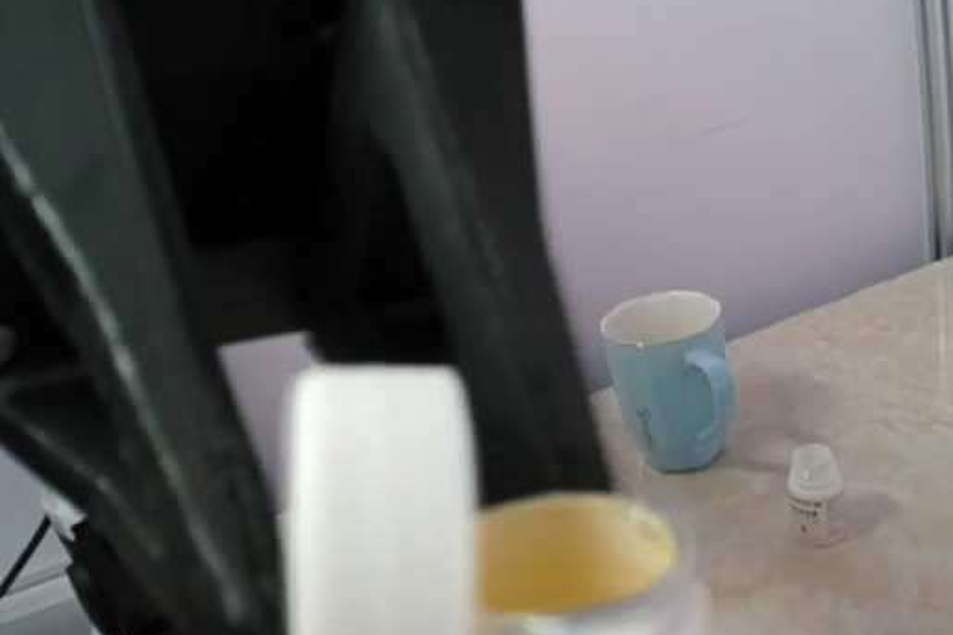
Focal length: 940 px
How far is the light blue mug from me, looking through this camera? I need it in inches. That's 26.1 in.
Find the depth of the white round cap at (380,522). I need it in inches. Roughly 2.6 in.
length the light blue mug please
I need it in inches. Somewhere around 4.9 in.
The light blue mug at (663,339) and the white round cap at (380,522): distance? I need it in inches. I'd say 23.7 in.
